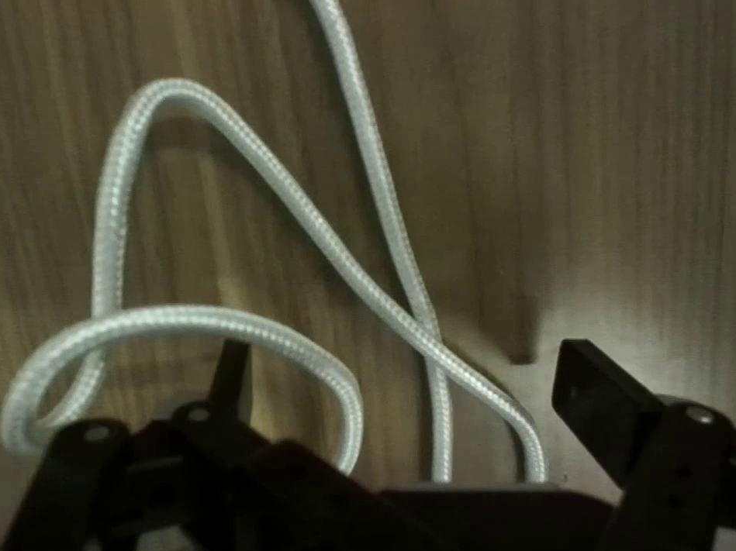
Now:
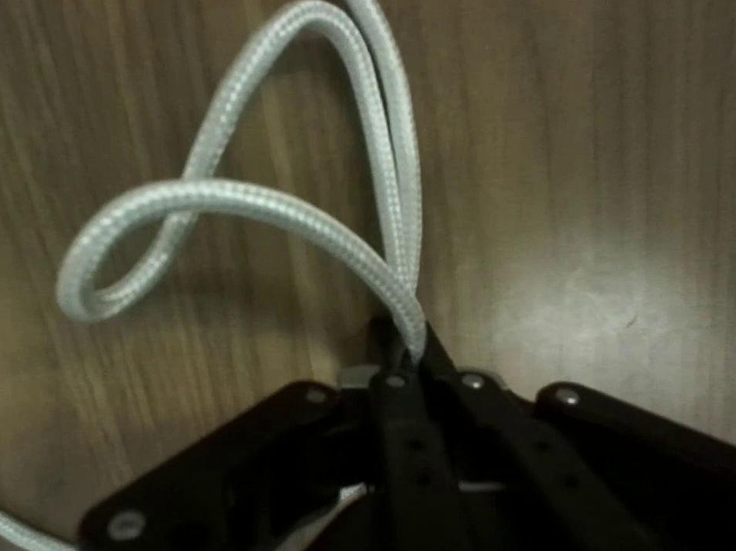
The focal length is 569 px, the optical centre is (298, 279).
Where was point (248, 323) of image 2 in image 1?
hidden
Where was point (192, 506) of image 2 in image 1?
on the gripper
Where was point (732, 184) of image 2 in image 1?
[652, 216]
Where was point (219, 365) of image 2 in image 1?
[142, 367]
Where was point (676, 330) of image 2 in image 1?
hidden
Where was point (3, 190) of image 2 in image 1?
out of view
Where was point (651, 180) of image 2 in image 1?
[570, 207]
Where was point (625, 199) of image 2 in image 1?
[545, 225]
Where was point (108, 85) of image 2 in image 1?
[44, 86]
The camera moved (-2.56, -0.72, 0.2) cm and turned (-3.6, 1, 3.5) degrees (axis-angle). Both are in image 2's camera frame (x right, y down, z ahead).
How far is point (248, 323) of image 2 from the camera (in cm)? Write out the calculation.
Match in image 1: hidden, so can't triangulate
Estimated depth ≈ 16.8 cm
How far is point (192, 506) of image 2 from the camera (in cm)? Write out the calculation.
Match in image 1: it moves with the camera, so can't triangulate
Estimated depth ≈ 8.9 cm
